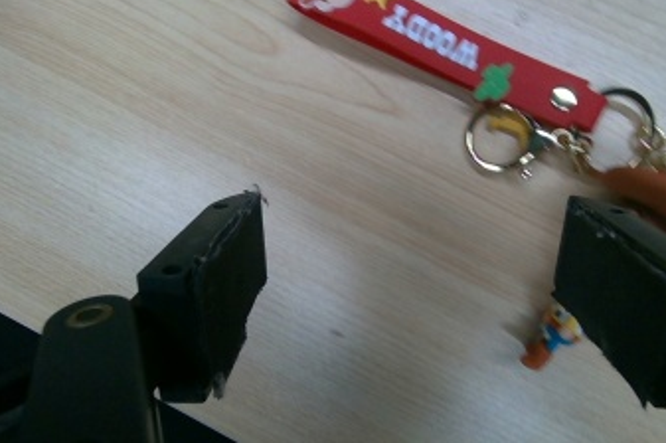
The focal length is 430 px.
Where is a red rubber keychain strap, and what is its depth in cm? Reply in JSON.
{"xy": [352, 2], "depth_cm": 13.6}
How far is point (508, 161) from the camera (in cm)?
14.7
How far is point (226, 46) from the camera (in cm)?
15.5
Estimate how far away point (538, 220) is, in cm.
14.7
